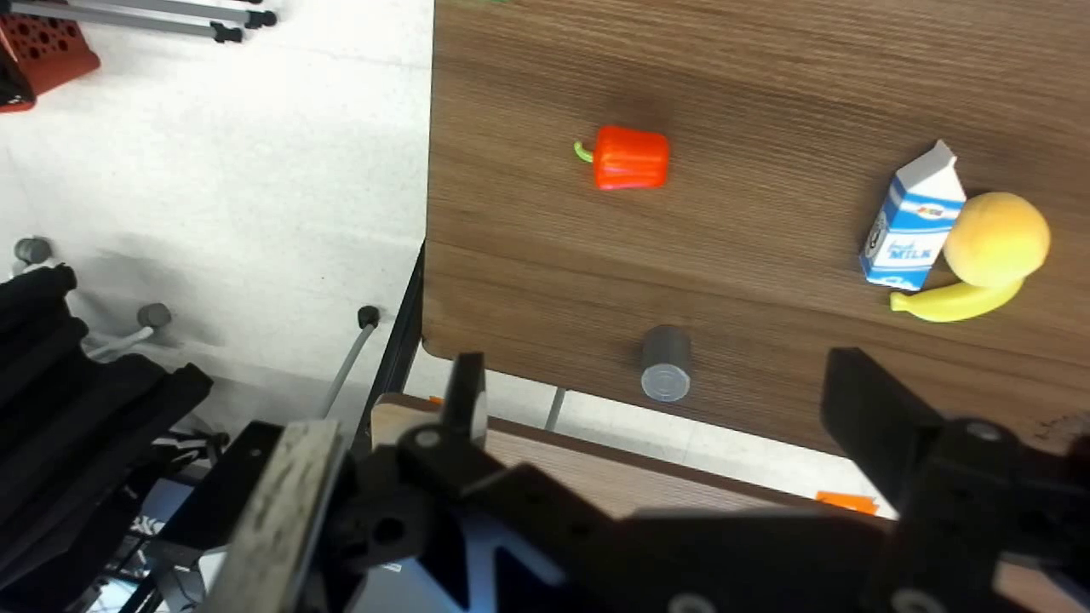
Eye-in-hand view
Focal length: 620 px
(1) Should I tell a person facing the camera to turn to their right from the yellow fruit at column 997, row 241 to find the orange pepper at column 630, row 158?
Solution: Yes
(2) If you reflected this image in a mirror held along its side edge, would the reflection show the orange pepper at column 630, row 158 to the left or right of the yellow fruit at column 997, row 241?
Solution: Right
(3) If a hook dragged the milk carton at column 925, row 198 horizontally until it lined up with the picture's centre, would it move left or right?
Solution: Left
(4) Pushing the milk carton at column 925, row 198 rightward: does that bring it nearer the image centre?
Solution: No
